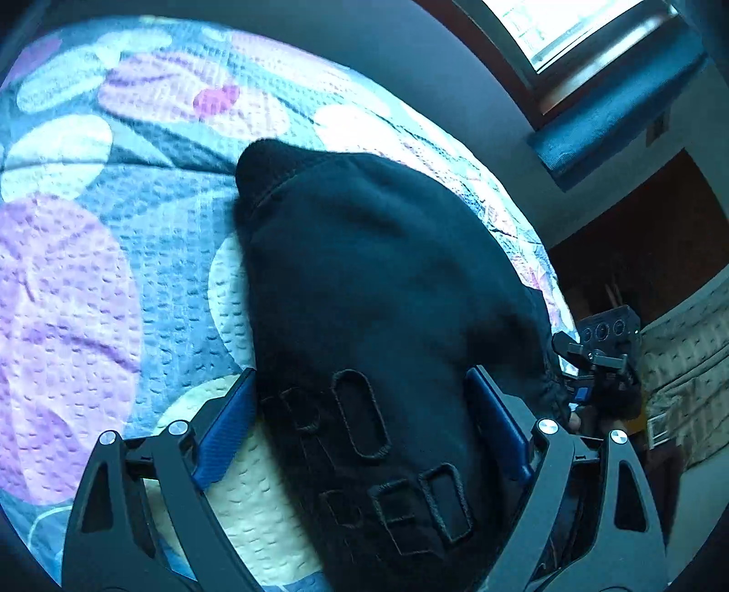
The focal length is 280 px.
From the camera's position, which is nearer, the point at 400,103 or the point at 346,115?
the point at 346,115

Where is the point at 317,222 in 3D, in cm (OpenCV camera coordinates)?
(-1.7, -2.8, 10.4)

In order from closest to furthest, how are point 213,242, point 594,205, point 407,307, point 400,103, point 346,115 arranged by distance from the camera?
point 407,307, point 213,242, point 346,115, point 400,103, point 594,205

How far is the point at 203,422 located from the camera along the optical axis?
7.4cm

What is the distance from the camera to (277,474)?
102mm

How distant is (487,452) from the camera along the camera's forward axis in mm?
86

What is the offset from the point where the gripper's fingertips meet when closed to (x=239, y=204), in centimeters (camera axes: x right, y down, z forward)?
(-7.3, -8.9, 1.9)

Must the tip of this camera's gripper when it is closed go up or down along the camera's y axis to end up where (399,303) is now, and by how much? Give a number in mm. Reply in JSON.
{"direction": "up", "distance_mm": 32}

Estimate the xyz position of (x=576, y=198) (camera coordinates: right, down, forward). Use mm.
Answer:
(1357, -616, 1336)

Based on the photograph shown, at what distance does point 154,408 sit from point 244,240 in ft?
0.322

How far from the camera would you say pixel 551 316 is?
0.432 metres

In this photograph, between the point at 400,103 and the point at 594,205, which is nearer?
the point at 400,103

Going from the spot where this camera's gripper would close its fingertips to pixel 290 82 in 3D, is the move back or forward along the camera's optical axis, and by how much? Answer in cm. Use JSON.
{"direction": "forward", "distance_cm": 8.8}

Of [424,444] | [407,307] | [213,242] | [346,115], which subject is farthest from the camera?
[346,115]

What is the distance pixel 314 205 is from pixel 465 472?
112 mm

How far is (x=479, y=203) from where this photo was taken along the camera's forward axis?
0.375m

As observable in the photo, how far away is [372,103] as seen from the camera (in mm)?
306

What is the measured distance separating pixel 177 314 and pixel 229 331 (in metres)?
0.026

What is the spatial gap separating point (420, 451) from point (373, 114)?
0.340 meters

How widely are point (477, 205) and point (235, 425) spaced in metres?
0.392

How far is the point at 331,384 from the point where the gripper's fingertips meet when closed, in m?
0.046

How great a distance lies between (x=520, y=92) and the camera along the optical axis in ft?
1.946

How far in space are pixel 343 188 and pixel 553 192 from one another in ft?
5.117

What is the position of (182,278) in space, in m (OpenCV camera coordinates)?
(-0.085, -0.008, 0.113)

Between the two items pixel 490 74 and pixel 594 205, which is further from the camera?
pixel 594 205

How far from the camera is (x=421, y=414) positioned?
8.3 cm

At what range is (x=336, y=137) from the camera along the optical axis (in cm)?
22.1
